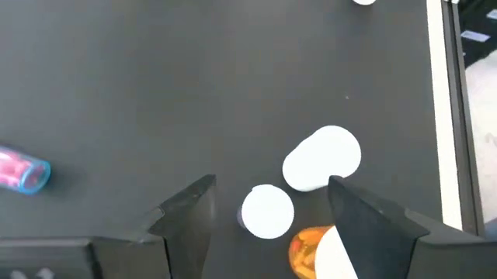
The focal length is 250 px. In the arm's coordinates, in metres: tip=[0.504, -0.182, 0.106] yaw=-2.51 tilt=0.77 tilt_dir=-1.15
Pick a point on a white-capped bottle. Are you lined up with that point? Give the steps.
White-capped bottle: at (267, 211)
Spot straight below the gripper: (260, 196)
Offset right in the image ≈ 0.003 m
Offset up in the image ≈ -0.008 m
Image right, in the arm's axes = (cos(yaw), sin(yaw)) = (cos(-2.51), sin(-2.51)) = (-0.807, -0.590)
Image up, in the arm's axes = (-sin(yaw), cos(yaw)) = (0.590, -0.807)
Move = offset right × image right + offset up × image up = 0.003 × (-0.807, -0.590) + (-0.008) × (0.590, -0.807) = (-0.007, 0.005) m
Goal = tip + move = (0.504, -0.182) + (-0.007, 0.005) = (0.497, -0.177) m
Length of the move = √((-0.007)² + 0.005²) = 0.009 m
Lined up (within 0.02 m)? 0.009 < 0.02, so yes
